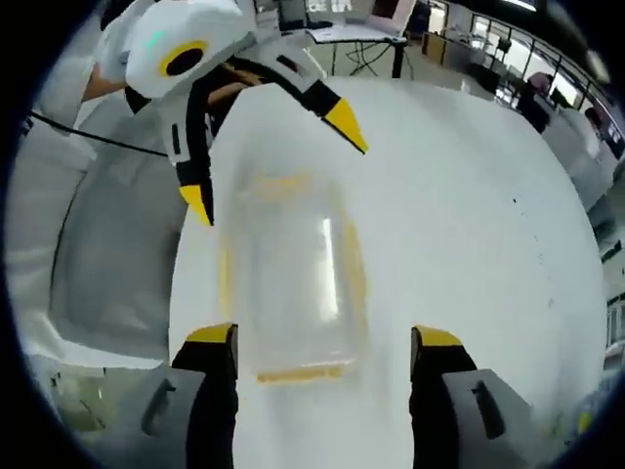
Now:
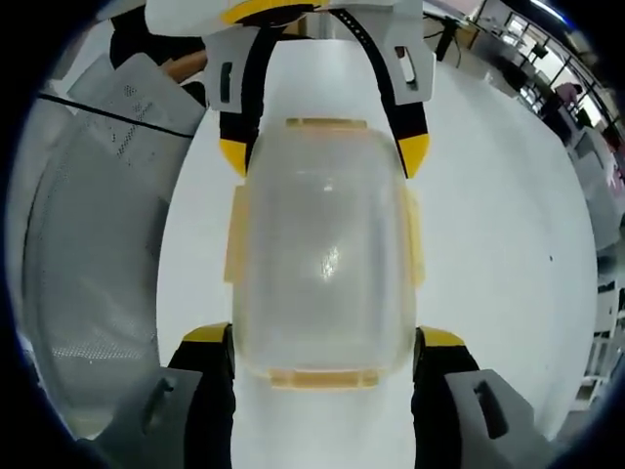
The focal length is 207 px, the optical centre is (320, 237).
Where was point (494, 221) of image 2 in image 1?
[436, 173]
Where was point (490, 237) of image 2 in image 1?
[433, 183]
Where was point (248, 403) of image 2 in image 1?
[241, 324]
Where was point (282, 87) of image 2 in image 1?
[268, 116]
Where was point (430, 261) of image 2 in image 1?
[377, 199]
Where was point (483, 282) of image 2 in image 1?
[433, 213]
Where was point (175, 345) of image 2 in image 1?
[187, 285]
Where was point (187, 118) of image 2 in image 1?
hidden
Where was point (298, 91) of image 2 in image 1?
[279, 117]
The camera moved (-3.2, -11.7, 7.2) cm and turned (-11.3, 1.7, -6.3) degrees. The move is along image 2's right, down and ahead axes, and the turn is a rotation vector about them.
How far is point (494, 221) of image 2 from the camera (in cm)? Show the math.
Match in image 1: (436, 173)
Lens distortion: too large to triangulate
Depth by eye ≈ 19.6 cm
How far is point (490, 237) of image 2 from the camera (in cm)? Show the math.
Match in image 1: (433, 183)
Lens distortion: too large to triangulate
Depth by eye ≈ 19.0 cm
